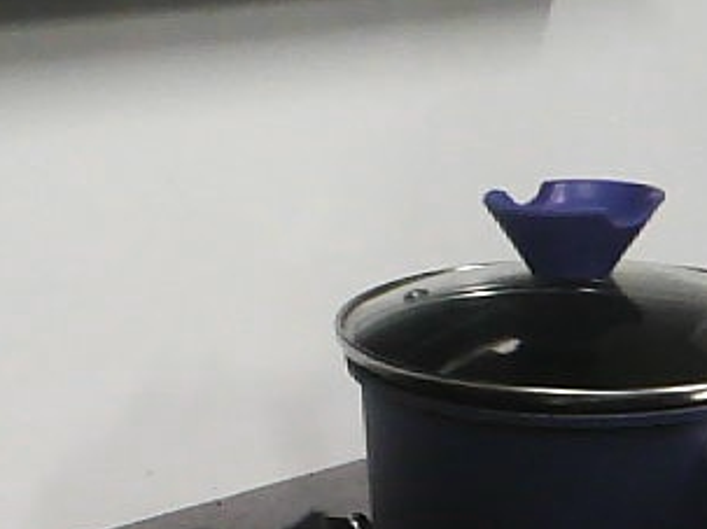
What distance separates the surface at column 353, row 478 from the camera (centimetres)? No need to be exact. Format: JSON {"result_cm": 67}
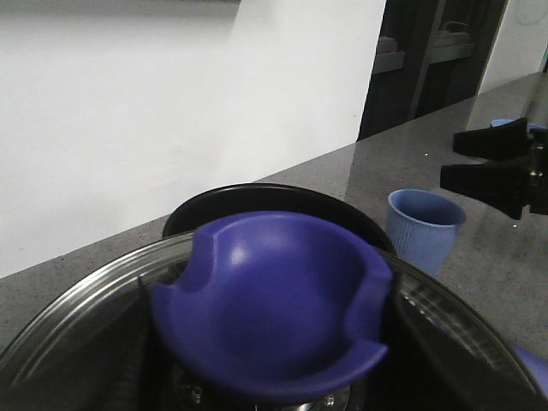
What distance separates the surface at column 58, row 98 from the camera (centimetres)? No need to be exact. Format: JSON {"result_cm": 41}
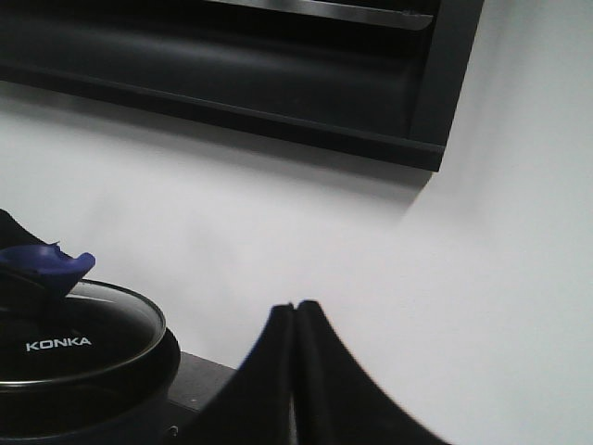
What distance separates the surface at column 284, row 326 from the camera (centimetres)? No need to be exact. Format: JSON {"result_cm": 10}
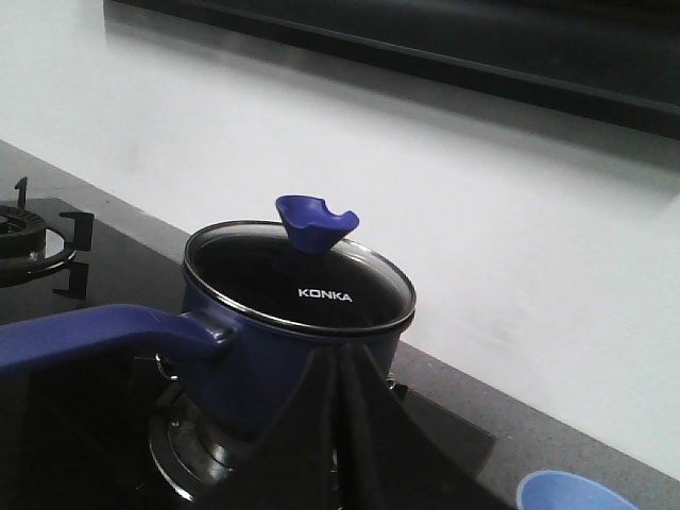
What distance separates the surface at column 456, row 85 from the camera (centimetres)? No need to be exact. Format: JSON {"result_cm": 54}
